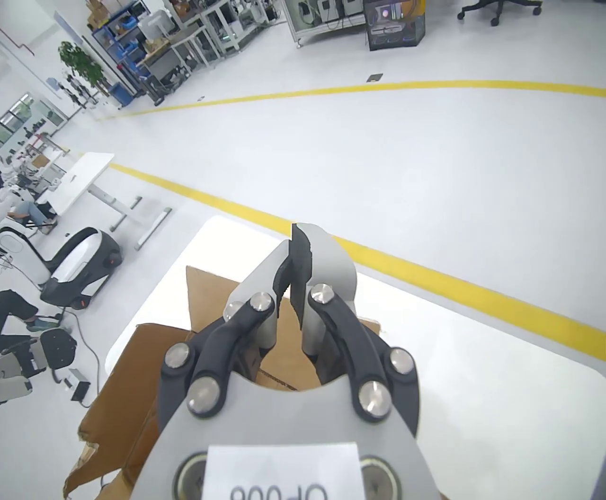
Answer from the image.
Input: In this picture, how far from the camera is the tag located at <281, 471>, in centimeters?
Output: 4.4 centimeters
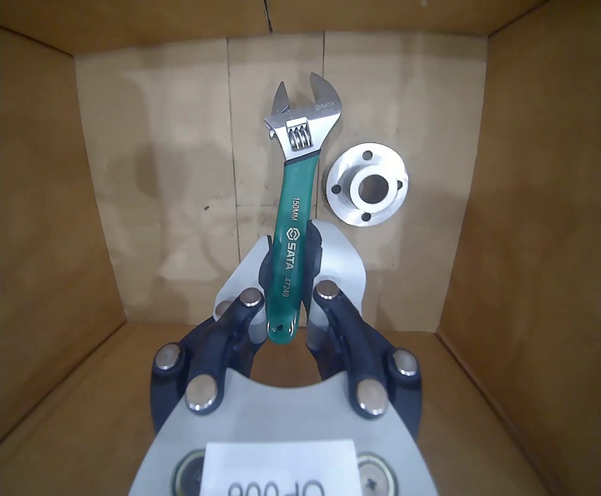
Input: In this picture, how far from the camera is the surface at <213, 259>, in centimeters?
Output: 18.4 centimeters
